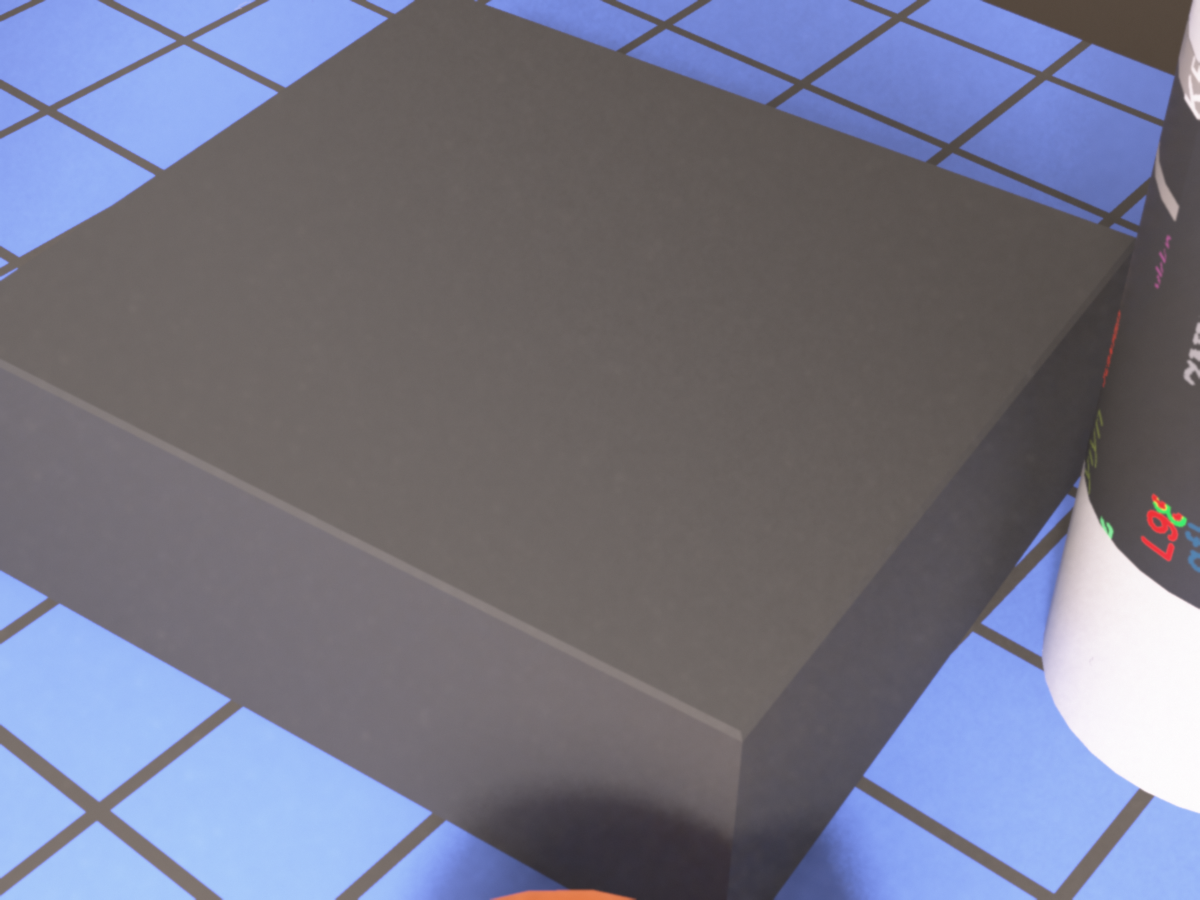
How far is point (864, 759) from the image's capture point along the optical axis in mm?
311

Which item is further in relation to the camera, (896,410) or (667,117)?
(667,117)

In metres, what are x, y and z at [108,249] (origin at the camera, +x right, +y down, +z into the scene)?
(-0.078, -0.032, 0.327)

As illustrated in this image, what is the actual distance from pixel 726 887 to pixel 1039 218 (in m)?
0.128

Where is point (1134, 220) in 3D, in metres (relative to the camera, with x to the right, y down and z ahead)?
(0.111, -0.048, 0.427)

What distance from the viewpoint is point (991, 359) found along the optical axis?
0.310 m

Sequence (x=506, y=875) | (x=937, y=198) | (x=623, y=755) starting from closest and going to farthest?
(x=623, y=755), (x=506, y=875), (x=937, y=198)

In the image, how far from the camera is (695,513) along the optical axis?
0.930 feet

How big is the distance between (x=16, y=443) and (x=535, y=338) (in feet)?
0.269

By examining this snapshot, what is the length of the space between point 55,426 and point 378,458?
0.053 m

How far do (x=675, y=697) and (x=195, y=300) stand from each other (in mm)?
108

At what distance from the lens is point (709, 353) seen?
12.19 inches

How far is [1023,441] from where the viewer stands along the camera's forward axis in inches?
12.56

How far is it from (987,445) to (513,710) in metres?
0.081

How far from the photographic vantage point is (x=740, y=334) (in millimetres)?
313

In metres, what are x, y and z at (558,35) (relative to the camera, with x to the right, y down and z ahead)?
(-0.008, -0.077, 0.378)

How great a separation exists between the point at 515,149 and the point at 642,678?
122 mm

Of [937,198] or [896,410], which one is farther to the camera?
[937,198]

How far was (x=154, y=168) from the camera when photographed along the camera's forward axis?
0.435 m

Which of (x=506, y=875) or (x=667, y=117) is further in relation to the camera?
(x=667, y=117)

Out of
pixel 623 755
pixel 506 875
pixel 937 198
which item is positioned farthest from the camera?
pixel 937 198

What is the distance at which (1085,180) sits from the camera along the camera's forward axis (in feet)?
1.436

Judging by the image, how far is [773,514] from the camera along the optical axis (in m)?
0.284
